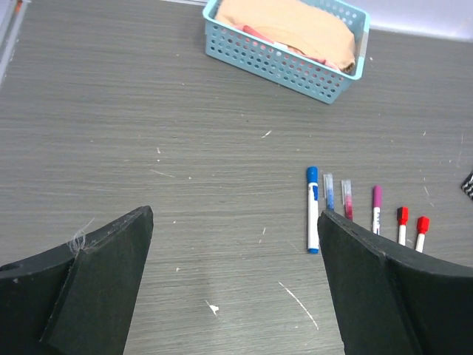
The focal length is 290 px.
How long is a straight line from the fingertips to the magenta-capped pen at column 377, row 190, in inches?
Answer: 16.5 inches
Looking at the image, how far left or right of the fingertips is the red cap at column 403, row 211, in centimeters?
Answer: right: 27.9 centimeters
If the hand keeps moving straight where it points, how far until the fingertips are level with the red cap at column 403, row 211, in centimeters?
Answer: 18.2 centimeters
